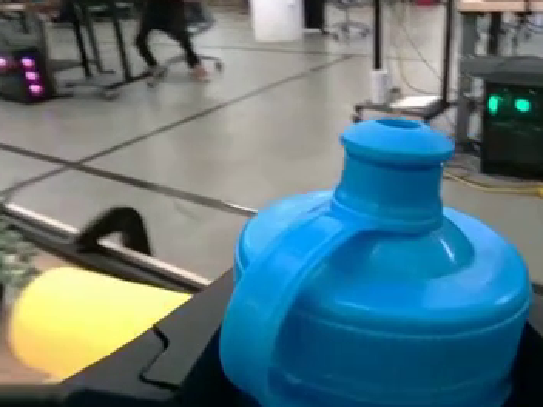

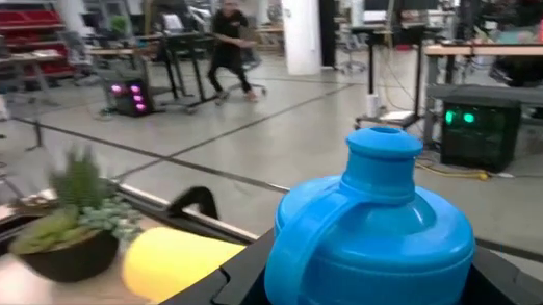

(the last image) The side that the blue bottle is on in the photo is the right.
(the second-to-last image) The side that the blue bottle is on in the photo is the right.
